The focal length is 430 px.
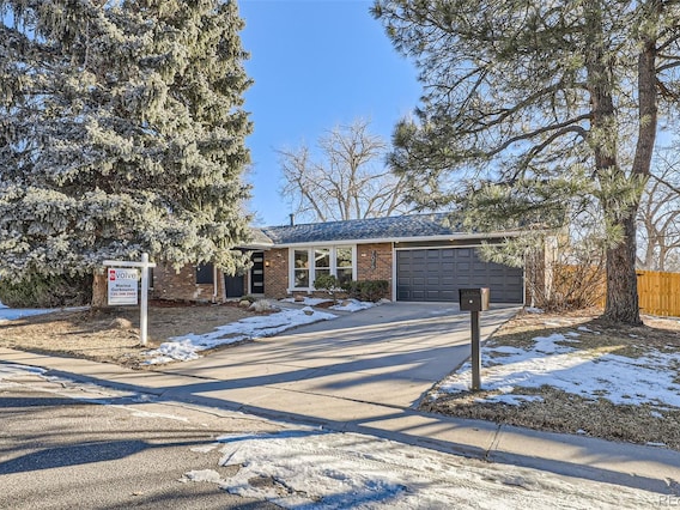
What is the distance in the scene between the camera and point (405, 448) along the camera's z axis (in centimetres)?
370

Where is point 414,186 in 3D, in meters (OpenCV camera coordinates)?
(1.54, -1.41, 8.75)

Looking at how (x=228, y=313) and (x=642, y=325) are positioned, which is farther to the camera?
(x=228, y=313)

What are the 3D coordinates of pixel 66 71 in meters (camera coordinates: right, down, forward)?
(-6.00, -4.04, 9.61)

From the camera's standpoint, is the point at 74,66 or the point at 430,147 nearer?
the point at 430,147

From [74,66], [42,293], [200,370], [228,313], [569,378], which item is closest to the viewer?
[569,378]

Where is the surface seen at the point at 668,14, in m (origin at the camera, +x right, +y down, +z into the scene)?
(4.79, -3.50, 6.12)

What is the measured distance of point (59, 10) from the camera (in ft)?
29.7

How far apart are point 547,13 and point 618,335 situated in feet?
19.7

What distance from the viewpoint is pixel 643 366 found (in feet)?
19.8

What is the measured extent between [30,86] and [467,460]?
1157 centimetres

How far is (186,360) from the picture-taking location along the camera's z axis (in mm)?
7121

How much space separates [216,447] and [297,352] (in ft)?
12.8

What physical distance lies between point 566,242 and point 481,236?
430 cm

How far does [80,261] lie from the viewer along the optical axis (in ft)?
30.7

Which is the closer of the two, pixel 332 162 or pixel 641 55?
pixel 641 55

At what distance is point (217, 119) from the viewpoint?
479 inches

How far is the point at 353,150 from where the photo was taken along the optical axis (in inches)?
1269

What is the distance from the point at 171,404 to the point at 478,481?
3.53 meters

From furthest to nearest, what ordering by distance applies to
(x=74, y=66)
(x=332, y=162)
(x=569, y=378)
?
1. (x=332, y=162)
2. (x=74, y=66)
3. (x=569, y=378)

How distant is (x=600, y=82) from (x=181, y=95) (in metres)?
9.96

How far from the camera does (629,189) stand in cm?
555

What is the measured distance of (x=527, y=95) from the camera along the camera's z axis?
8.07 meters
